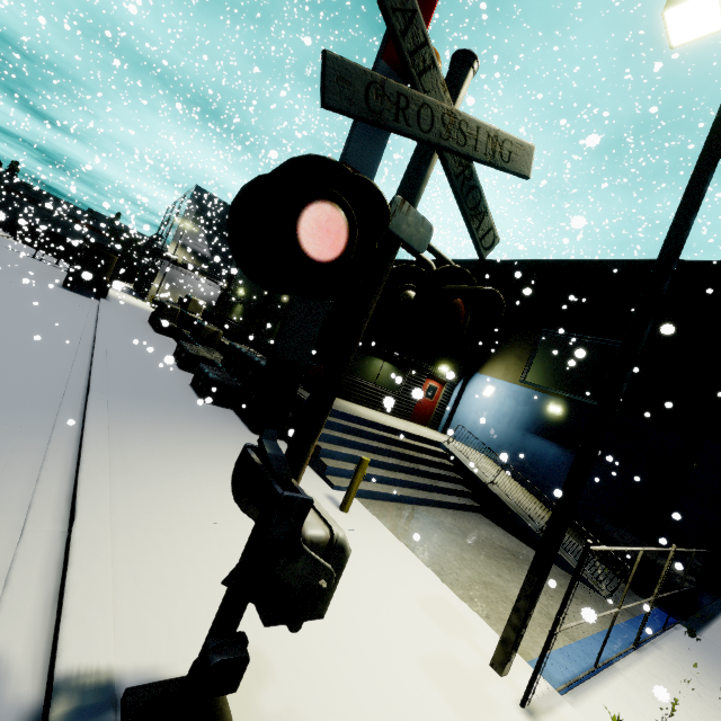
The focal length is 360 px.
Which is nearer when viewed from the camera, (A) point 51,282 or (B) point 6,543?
(B) point 6,543

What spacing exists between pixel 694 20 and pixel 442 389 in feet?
46.3

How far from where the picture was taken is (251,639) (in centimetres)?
351

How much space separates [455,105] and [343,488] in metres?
7.75

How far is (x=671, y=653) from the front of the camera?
25.2 ft

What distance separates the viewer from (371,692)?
3.49 meters

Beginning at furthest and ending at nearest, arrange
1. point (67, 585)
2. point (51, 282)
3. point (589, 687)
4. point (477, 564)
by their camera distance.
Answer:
point (51, 282), point (477, 564), point (589, 687), point (67, 585)

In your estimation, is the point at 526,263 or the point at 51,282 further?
the point at 51,282

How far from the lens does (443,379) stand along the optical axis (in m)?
17.8

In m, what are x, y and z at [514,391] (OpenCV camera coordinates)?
(7.02, 1.41, 16.45)

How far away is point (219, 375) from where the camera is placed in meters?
11.5

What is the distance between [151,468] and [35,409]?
299 cm

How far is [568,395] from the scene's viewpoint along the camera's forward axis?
14.7m

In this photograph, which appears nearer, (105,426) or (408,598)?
(408,598)

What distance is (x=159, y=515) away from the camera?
479 cm

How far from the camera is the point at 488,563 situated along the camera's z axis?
26.9 ft

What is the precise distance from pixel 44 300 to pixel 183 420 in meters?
15.7

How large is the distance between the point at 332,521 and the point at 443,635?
3.49m

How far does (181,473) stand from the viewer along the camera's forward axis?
613 centimetres

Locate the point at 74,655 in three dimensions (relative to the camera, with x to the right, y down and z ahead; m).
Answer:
(-2.14, 2.20, 2.70)

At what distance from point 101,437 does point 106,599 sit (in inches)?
145

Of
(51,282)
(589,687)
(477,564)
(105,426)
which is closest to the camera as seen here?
(589,687)

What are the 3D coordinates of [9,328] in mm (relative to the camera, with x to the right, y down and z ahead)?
(-10829, -991, 11125)
